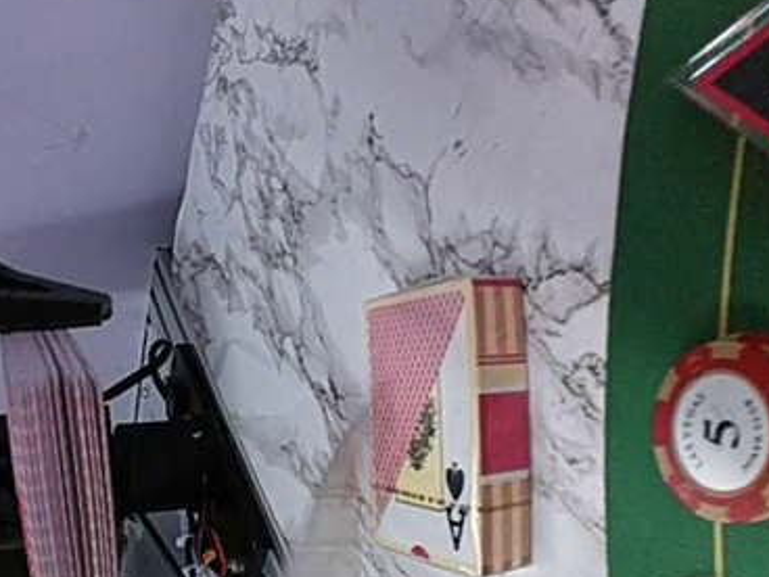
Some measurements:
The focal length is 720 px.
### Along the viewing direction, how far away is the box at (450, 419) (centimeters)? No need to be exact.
21cm

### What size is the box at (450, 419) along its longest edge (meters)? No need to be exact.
0.09m

